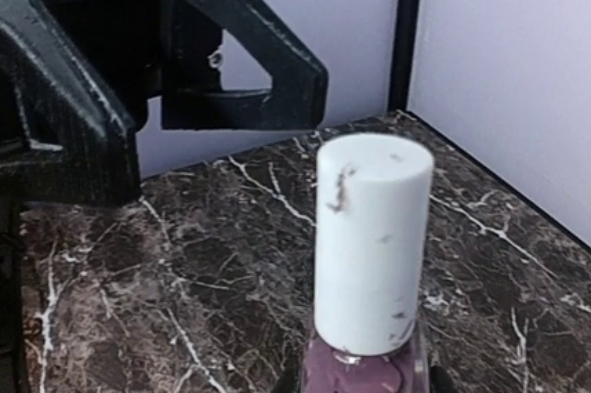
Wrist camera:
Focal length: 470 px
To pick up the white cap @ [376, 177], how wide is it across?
About 1.5 centimeters
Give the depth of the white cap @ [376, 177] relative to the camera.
About 5.8 centimeters
